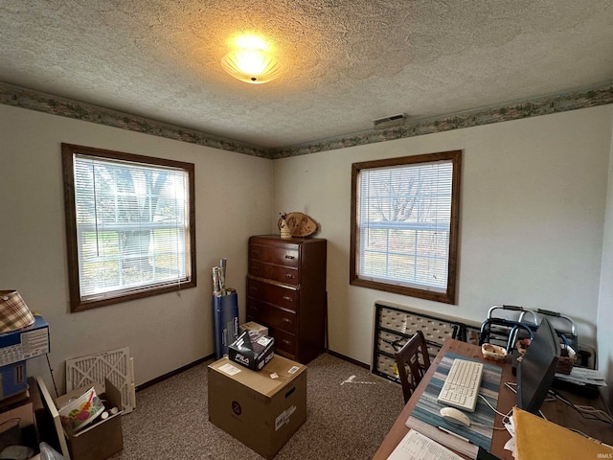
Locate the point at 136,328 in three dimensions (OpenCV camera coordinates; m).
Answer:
(-1.56, 0.90, 2.49)

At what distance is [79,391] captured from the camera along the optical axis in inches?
80.5

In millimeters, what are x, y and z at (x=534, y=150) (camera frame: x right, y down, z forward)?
(1687, -583, 2006)

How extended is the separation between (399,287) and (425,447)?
1753mm

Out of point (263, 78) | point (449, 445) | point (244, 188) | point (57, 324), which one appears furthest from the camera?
point (244, 188)

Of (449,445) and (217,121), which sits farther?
(217,121)

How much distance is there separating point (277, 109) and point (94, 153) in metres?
1.51

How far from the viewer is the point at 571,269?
1.91 metres

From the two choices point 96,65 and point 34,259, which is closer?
point 96,65

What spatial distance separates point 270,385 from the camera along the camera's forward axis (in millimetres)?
1847

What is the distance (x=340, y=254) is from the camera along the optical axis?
3.10 meters

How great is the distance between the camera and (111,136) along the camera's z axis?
2279 millimetres

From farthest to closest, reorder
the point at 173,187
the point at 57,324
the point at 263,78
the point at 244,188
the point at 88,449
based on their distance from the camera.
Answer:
the point at 244,188 → the point at 173,187 → the point at 57,324 → the point at 88,449 → the point at 263,78

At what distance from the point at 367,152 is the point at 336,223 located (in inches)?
32.9

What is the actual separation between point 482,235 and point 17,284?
3513 millimetres

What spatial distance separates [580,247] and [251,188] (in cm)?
311

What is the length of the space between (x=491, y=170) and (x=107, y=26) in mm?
2610

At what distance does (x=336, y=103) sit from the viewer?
83.0 inches

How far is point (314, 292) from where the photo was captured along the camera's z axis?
3.06 meters

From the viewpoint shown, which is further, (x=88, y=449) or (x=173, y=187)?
(x=173, y=187)

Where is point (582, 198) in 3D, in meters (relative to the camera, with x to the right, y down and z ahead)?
(1.89, -0.21, 1.86)

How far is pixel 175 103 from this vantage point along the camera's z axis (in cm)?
211

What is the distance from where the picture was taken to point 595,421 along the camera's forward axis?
1175mm
